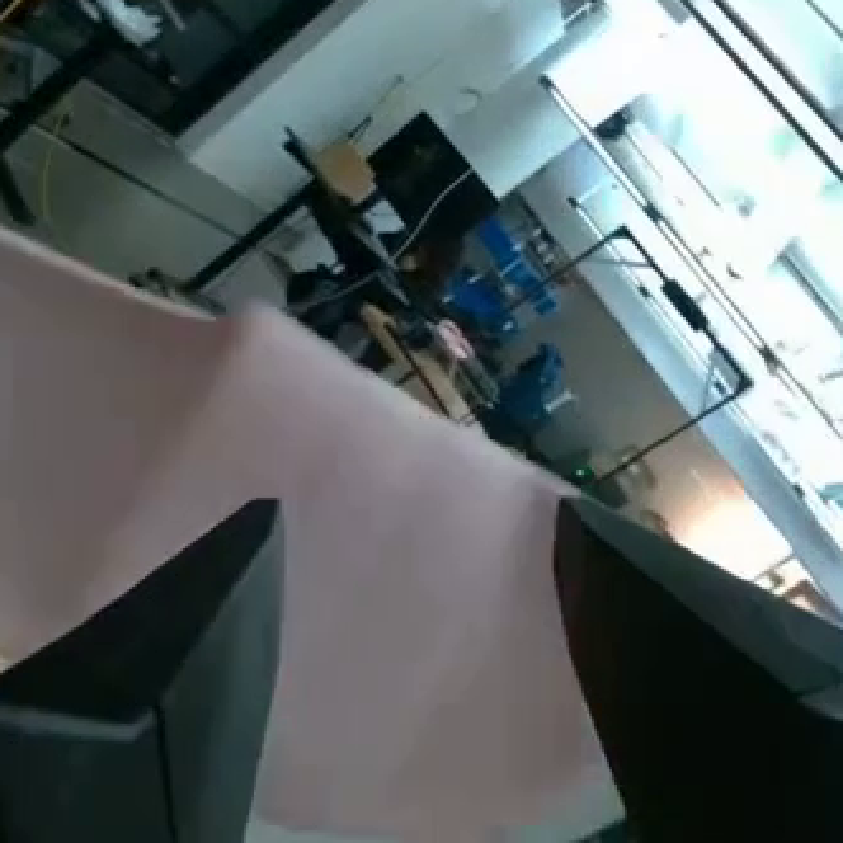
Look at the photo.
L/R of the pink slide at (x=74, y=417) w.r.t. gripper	Left.
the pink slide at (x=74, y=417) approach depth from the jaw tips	7.5 cm.
